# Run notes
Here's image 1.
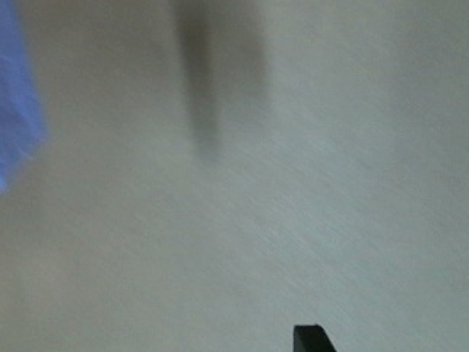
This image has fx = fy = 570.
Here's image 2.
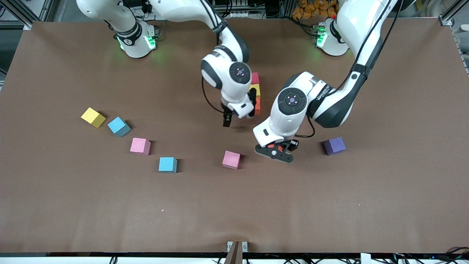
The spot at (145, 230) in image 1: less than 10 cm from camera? No.
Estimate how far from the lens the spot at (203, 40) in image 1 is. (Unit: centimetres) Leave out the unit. 21.6
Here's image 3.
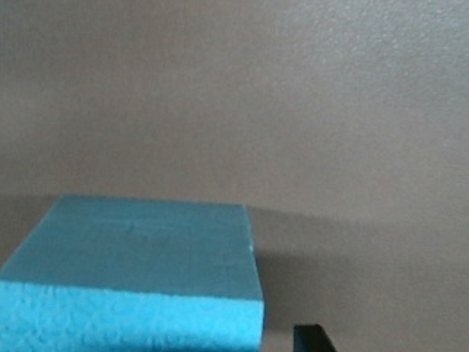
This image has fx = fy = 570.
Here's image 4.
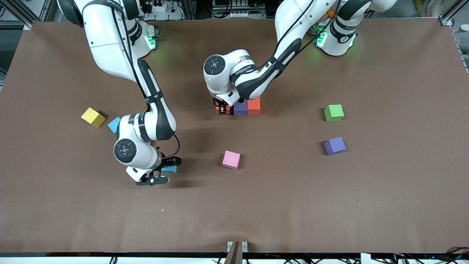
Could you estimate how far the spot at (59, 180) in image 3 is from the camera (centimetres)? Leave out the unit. 17.5
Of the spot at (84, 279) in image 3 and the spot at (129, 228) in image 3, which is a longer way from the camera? spot at (129, 228) in image 3
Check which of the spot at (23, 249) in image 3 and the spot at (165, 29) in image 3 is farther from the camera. spot at (165, 29) in image 3
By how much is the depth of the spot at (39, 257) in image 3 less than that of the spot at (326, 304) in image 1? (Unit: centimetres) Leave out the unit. 13.0
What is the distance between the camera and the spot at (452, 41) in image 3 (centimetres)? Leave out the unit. 17.0
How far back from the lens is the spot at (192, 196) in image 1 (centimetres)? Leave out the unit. 23.9
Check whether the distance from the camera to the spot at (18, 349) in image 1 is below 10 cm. No.
